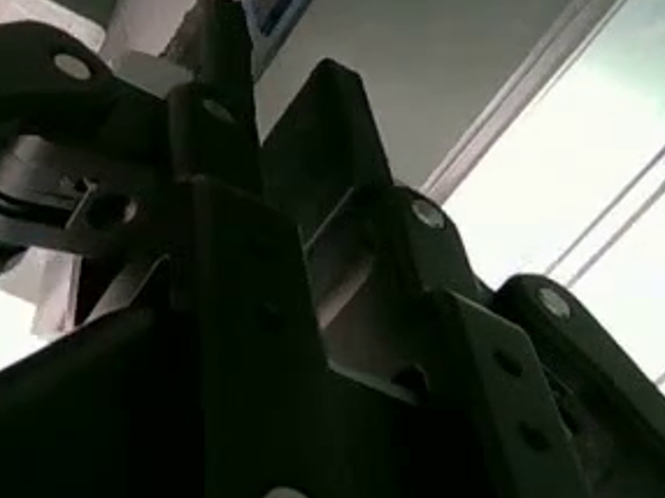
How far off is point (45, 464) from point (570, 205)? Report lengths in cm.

15.7

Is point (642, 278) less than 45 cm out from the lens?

Yes.

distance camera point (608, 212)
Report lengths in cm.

20.8

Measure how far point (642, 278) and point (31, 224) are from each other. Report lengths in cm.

15.5

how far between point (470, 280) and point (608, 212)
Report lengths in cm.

9.5

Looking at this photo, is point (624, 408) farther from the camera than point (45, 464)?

Yes.

